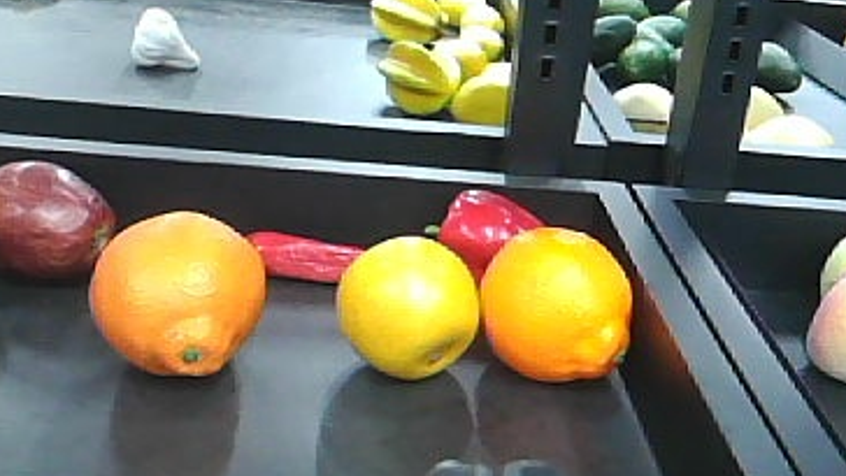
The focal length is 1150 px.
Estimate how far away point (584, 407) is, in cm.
68.7
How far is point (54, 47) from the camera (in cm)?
124.0
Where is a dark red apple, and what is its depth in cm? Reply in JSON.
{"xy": [47, 224], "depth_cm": 71.8}
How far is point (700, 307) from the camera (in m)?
0.68
